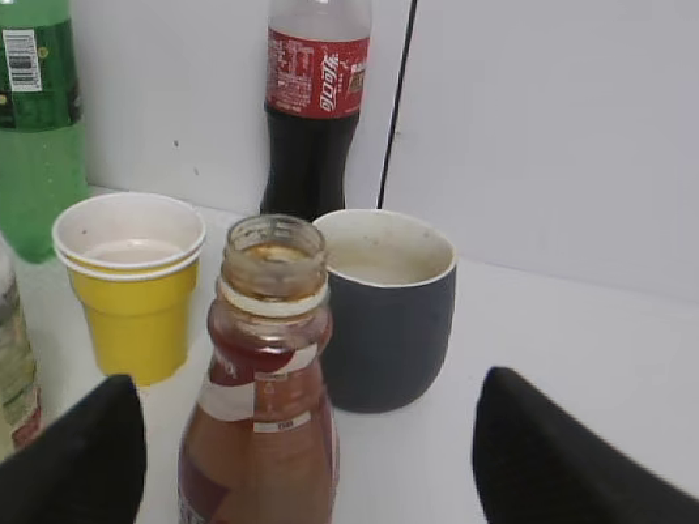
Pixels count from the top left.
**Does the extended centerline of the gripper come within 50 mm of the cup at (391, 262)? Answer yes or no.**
no

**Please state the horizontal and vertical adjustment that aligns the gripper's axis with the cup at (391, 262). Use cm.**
4.7 cm right, 6.0 cm down

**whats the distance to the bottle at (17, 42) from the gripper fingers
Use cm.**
about 30.9 cm

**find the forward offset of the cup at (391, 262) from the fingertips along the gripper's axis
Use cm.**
about 23.1 cm

